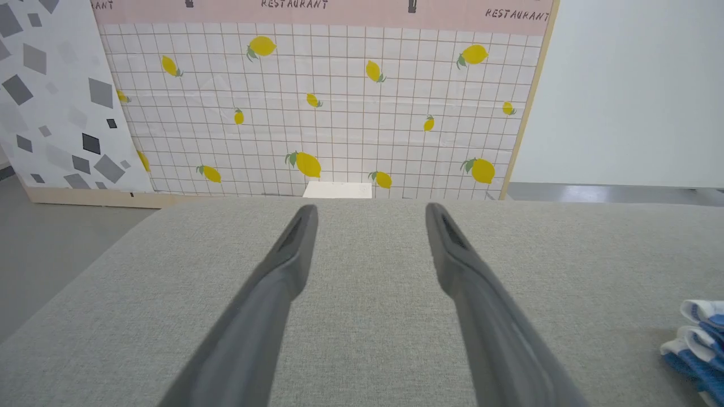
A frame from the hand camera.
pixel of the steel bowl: no steel bowl in view
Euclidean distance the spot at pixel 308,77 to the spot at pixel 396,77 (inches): 10.0
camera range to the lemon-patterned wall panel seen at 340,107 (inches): 33.0
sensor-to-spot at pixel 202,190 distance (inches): 39.0
